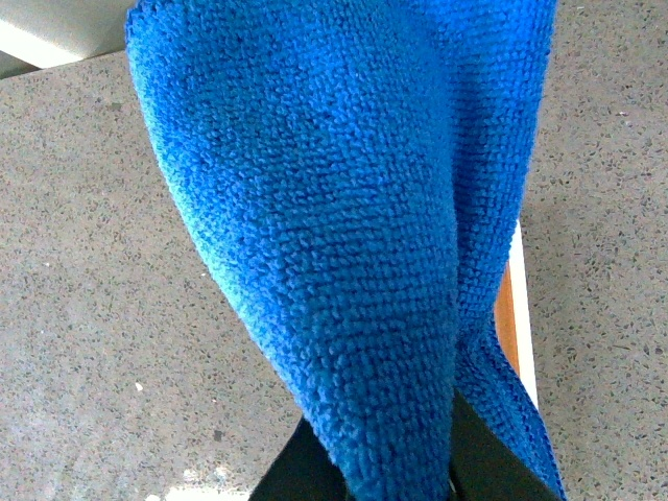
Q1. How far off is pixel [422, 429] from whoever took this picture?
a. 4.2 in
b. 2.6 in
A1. b. 2.6 in

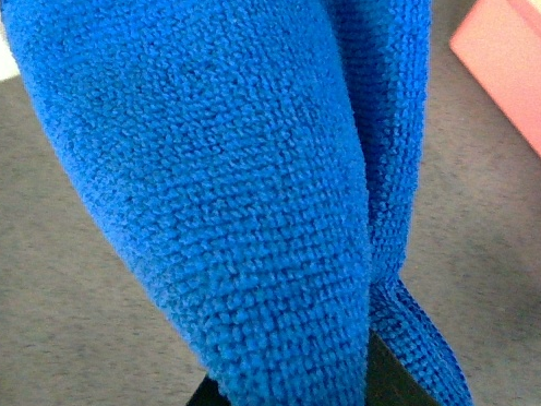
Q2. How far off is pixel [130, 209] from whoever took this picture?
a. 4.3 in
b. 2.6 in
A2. b. 2.6 in

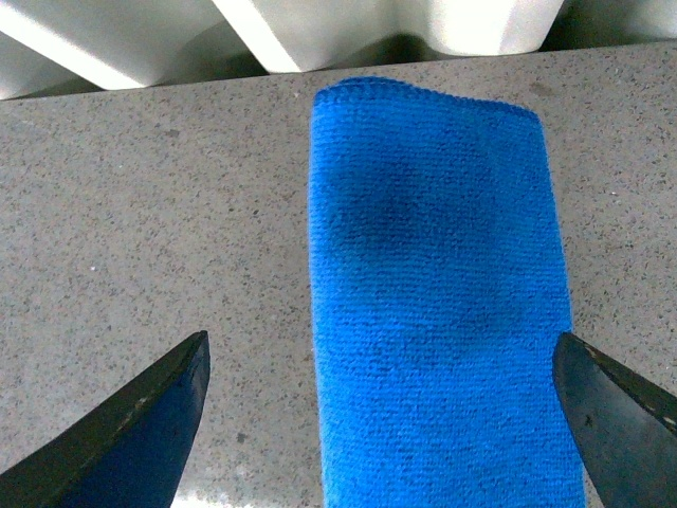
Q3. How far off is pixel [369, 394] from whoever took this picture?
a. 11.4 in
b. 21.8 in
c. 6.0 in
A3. c. 6.0 in

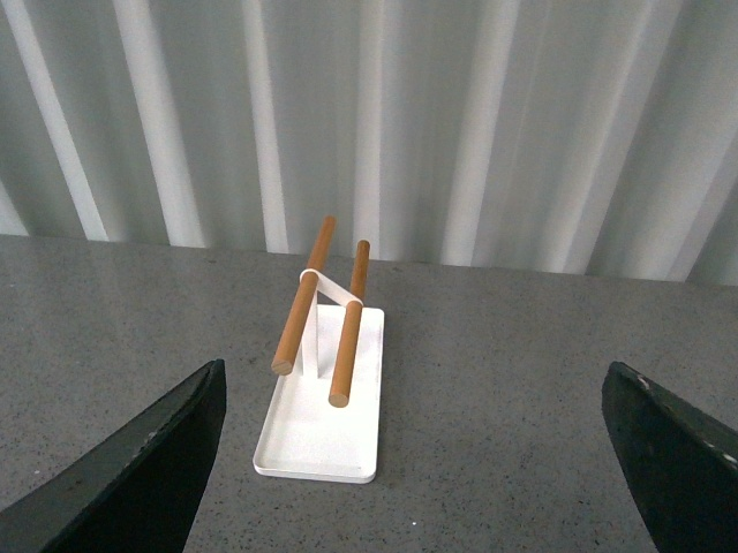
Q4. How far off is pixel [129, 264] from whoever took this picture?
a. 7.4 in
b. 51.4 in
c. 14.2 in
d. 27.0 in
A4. d. 27.0 in

